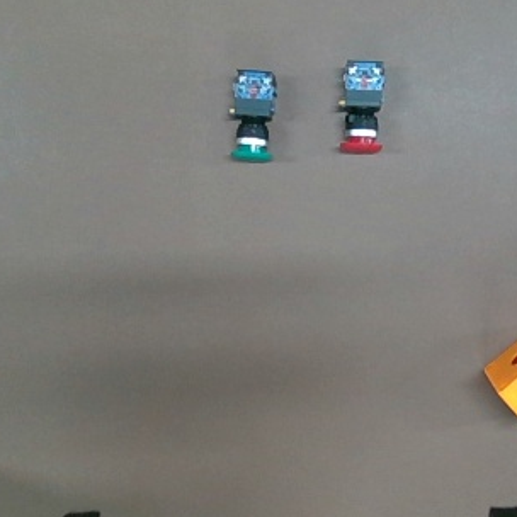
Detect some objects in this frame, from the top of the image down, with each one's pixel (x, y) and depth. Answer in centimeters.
1. small electronic component: [364, 80]; 58.2 cm
2. small electronic component: [254, 90]; 58.6 cm

